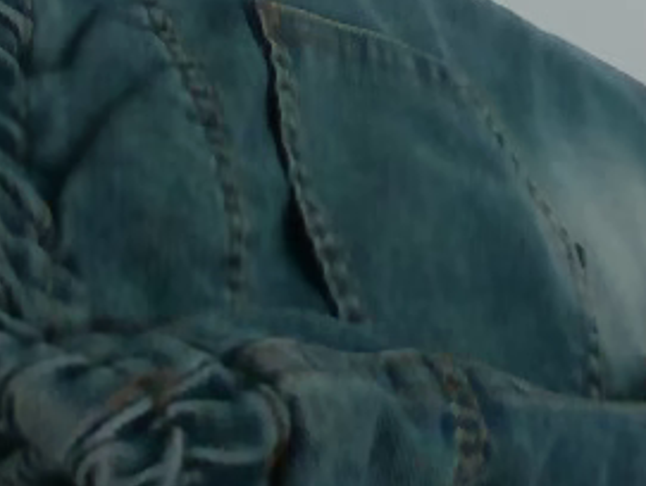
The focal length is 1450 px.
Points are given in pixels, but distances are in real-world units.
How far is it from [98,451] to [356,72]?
0.199 meters

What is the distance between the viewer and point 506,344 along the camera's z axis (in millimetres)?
391

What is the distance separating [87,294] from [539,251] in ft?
0.640

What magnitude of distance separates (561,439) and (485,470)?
0.030 metres

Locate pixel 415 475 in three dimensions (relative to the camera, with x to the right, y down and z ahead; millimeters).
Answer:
(17, 44, 282)

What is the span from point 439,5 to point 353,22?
6.5cm

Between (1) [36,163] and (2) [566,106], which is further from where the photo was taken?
(2) [566,106]

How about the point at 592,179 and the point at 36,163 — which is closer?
the point at 36,163

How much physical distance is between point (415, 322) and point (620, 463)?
0.184ft

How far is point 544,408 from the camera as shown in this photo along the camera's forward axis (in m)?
0.328

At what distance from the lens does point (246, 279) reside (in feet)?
0.998

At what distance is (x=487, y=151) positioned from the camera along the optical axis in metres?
0.432

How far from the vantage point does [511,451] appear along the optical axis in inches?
12.30

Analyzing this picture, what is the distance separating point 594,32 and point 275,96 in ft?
0.902

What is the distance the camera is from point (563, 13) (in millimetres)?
573

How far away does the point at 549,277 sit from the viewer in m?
0.423

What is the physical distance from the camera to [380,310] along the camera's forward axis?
13.67 inches

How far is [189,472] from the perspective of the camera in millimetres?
220

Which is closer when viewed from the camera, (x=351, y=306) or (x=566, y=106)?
(x=351, y=306)

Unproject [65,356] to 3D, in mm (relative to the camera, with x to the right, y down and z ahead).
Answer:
(-41, 18, 231)

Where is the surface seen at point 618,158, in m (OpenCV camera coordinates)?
(0.103, -0.030, 0.521)
